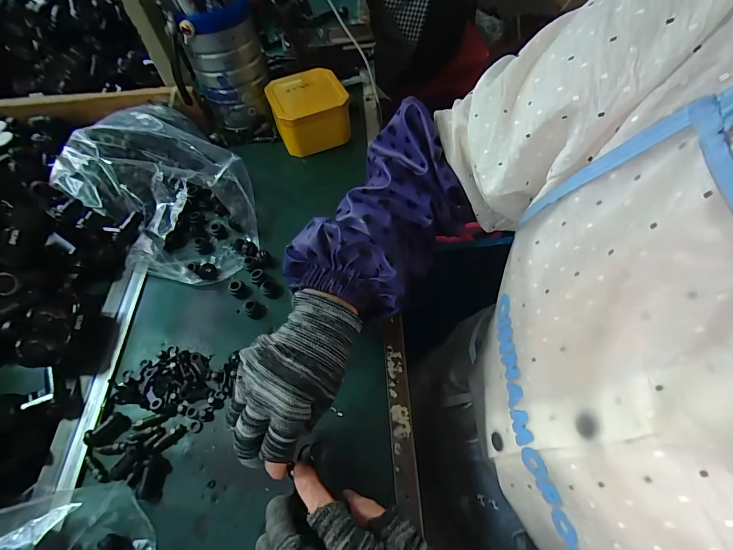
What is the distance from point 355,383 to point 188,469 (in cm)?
16.0

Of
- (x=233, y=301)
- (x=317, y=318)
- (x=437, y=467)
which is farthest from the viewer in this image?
(x=437, y=467)

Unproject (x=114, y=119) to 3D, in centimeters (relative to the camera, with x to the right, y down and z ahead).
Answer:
(-31.5, -19.4, 46.2)

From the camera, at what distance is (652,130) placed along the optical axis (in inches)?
6.82

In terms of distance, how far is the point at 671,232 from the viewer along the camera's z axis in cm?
16.0

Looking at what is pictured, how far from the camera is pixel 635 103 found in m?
0.18

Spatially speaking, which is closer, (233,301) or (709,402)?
(709,402)

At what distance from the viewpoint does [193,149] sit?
17.21 inches

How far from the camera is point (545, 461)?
21.1cm

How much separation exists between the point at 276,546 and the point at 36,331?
32.2cm

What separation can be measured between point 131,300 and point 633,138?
18.43 inches

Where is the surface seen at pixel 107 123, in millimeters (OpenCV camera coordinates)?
(-323, -189, 461)

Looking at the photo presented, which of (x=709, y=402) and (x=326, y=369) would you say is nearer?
(x=709, y=402)

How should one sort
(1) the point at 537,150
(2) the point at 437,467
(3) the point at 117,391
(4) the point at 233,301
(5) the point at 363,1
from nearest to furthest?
(1) the point at 537,150 → (3) the point at 117,391 → (4) the point at 233,301 → (2) the point at 437,467 → (5) the point at 363,1

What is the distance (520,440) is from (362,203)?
0.20m

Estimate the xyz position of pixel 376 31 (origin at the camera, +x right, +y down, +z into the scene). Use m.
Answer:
(0.025, -0.604, 0.919)

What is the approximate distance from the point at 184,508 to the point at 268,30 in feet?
2.49

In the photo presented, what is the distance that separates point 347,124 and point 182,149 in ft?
0.71

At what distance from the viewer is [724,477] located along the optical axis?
0.14 metres

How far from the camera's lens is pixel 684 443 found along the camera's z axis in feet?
0.50

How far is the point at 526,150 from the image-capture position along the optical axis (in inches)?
8.91

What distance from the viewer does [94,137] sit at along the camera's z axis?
0.46 metres
